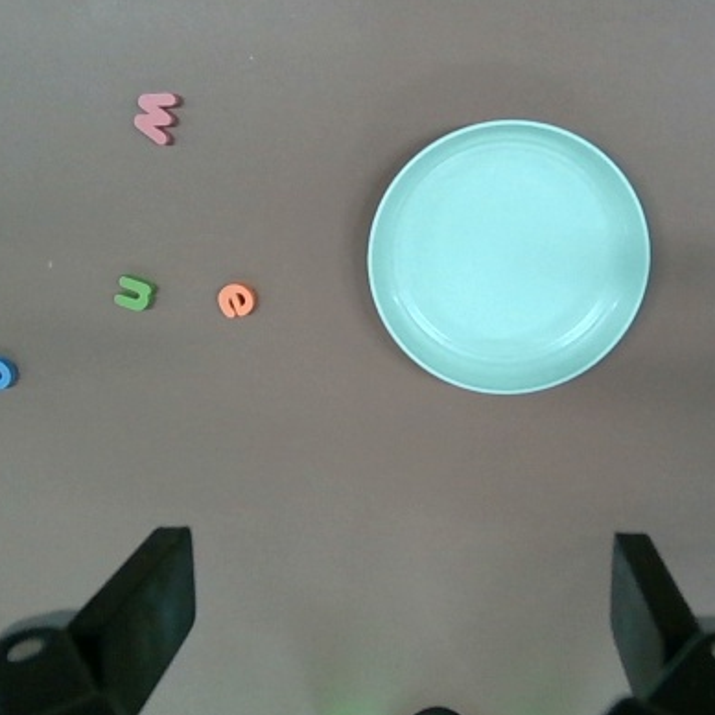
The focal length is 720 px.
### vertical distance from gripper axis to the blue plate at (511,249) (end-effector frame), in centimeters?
4.6 cm up in the tool frame.

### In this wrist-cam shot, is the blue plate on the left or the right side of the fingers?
I'm going with right.

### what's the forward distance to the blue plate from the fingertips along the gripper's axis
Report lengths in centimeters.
The blue plate is 36.5 cm ahead.

